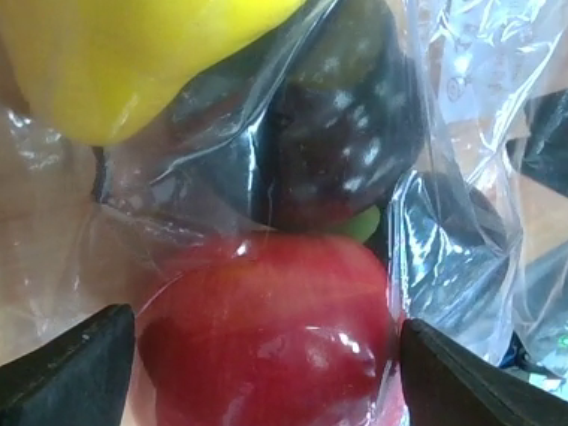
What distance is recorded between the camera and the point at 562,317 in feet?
1.383

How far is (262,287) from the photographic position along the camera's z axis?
0.125 meters

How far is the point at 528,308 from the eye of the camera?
393mm

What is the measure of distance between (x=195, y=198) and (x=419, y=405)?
0.067 metres

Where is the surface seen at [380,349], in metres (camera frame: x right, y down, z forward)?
(0.022, 0.031, 0.131)

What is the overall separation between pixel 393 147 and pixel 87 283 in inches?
3.63

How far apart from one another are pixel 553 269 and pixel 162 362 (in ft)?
1.128

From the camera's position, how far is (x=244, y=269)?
0.421 ft

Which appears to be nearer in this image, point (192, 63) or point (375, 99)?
point (192, 63)

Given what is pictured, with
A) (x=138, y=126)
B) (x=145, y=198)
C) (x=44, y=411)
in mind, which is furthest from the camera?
(x=145, y=198)

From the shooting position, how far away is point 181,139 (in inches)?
5.08

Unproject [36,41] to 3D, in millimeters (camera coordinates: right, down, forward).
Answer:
(-45, -31, 106)

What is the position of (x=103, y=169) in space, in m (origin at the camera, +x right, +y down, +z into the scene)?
(-0.047, -0.011, 0.153)

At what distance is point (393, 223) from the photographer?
143 mm

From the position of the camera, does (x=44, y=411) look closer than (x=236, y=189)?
Yes

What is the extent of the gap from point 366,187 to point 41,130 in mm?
81

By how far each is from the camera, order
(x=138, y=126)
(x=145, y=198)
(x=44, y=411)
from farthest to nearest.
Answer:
(x=145, y=198)
(x=138, y=126)
(x=44, y=411)

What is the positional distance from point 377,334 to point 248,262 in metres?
0.033

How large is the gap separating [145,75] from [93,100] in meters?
0.013

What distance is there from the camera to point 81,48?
0.104 m

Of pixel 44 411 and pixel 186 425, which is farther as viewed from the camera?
pixel 186 425

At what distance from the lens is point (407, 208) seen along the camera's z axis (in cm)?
14.5

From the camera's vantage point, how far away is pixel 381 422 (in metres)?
0.134
